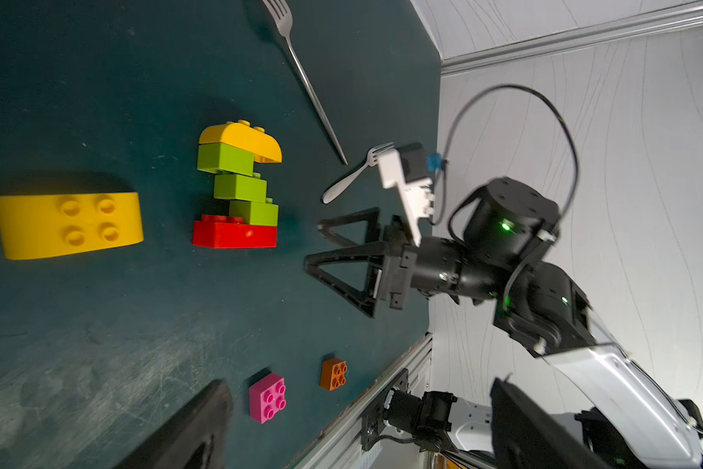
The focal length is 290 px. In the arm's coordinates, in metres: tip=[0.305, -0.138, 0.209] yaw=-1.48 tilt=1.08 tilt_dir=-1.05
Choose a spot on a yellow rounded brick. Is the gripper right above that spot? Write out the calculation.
Yellow rounded brick: at (48, 226)
Going straight down, the gripper lands at: (108, 300)
Error right in the picture ≈ -0.030 m
Error up in the picture ≈ 0.050 m
Picture right, in the arm's axes = (cos(yaw), sin(yaw)) = (cos(-1.48), sin(-1.48)) = (0.091, -0.996)
Picture up, in the arm's axes = (-sin(yaw), cos(yaw)) = (0.996, 0.091)
Move = error right * picture right + error up * picture up = -0.030 * (0.091, -0.996) + 0.050 * (0.996, 0.091) = (0.047, 0.034) m
Goal = tip + move = (0.305, -0.138) + (0.047, 0.034) = (0.352, -0.104) m
Distance to move = sqrt(0.047^2 + 0.034^2) = 0.058 m
Lined up (within 0.02 m)? 0.058 >= 0.02, so no
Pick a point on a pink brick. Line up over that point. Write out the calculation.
Pink brick: at (266, 394)
Going straight down, the gripper lands at: (108, 300)
Error right in the picture ≈ 0.114 m
Error up in the picture ≈ -0.121 m
Picture right, in the arm's axes = (cos(yaw), sin(yaw)) = (cos(-1.48), sin(-1.48)) = (0.091, -0.996)
Picture up, in the arm's axes = (-sin(yaw), cos(yaw)) = (0.996, 0.091)
Move = error right * picture right + error up * picture up = 0.114 * (0.091, -0.996) + (-0.121) * (0.996, 0.091) = (-0.110, -0.125) m
Goal = tip + move = (0.305, -0.138) + (-0.110, -0.125) = (0.195, -0.263) m
Distance to move = sqrt((-0.110)^2 + (-0.125)^2) = 0.167 m
Already lined up (within 0.02 m)? 0.167 >= 0.02, so no
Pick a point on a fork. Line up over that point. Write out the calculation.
Fork: at (275, 4)
Going straight down, the gripper lands at: (108, 300)
Error right in the picture ≈ 0.139 m
Error up in the picture ≈ 0.242 m
Picture right, in the arm's axes = (cos(yaw), sin(yaw)) = (cos(-1.48), sin(-1.48)) = (0.091, -0.996)
Picture up, in the arm's axes = (-sin(yaw), cos(yaw)) = (0.996, 0.091)
Move = error right * picture right + error up * picture up = 0.139 * (0.091, -0.996) + 0.242 * (0.996, 0.091) = (0.254, -0.116) m
Goal = tip + move = (0.305, -0.138) + (0.254, -0.116) = (0.559, -0.254) m
Distance to move = sqrt(0.254^2 + (-0.116)^2) = 0.279 m
Already lined up (within 0.02 m)? 0.279 >= 0.02, so no
